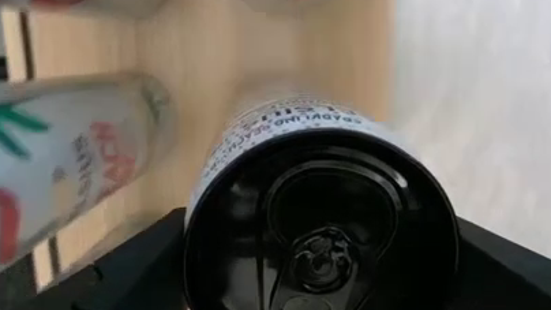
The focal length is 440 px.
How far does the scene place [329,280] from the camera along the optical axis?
89mm

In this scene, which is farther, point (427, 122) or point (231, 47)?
point (427, 122)

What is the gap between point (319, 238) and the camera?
0.287 feet

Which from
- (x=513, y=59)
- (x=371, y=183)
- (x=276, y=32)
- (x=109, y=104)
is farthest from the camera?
(x=513, y=59)

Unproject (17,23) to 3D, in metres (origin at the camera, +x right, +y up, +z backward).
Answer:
(-0.147, 0.074, -0.247)

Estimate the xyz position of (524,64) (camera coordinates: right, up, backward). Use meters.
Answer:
(0.142, 0.052, -0.253)

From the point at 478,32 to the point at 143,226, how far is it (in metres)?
0.218

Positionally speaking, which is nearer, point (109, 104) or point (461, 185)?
point (109, 104)

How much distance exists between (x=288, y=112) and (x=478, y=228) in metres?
0.047

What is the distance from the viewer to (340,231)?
0.087m

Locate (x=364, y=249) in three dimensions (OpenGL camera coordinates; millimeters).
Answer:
(18, -19, -88)

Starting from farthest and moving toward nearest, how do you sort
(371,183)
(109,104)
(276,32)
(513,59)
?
(513,59) > (276,32) > (109,104) > (371,183)

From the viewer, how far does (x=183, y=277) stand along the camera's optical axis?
89mm

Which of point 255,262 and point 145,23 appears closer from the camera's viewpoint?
point 255,262

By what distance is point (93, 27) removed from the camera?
0.760ft

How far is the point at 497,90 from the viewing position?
258 millimetres

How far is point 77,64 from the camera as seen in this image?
0.237 meters

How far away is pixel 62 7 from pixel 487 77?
223 mm

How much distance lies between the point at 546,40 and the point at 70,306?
275mm

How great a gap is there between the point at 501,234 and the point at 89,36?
268 mm

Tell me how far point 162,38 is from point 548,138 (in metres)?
0.227

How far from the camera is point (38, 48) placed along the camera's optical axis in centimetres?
23.9

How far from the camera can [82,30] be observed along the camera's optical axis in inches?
9.16
